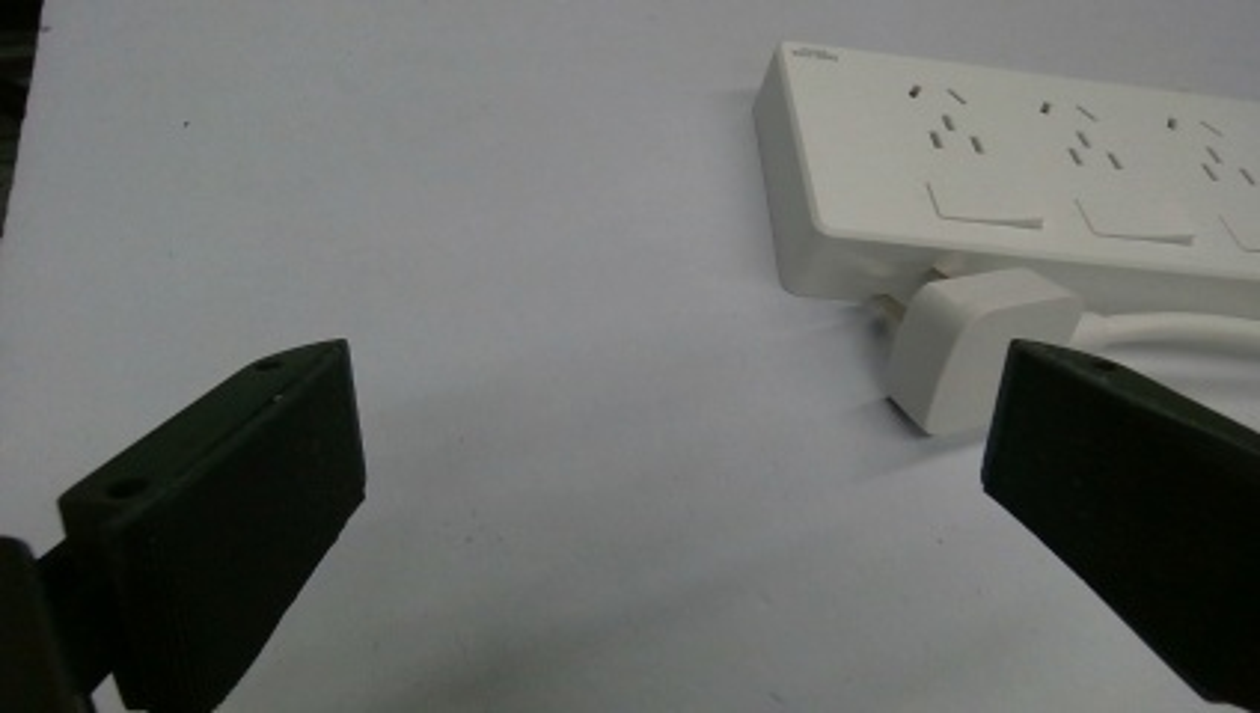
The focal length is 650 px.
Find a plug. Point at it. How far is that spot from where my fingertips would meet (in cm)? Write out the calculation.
Where the fingertips would meet: pixel (687, 368), depth ≈ 11.2 cm
Plug: pixel (979, 310), depth ≈ 13.6 cm
Ahead = object depth - fingertip depth = 13.6 - 11.2 = 2.4 cm
Right of the fingertips ≈ 6.4 cm
Down from the fingertips ≈ -1.2 cm
Distance = √(ahead² + right² + down²) = √(2.4² + 6.4² + (-1.2)²) = 6.9 cm
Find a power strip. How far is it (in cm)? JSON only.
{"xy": [952, 170], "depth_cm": 18.0}
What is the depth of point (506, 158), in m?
0.195
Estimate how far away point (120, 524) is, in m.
0.054
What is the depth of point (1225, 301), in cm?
17.9
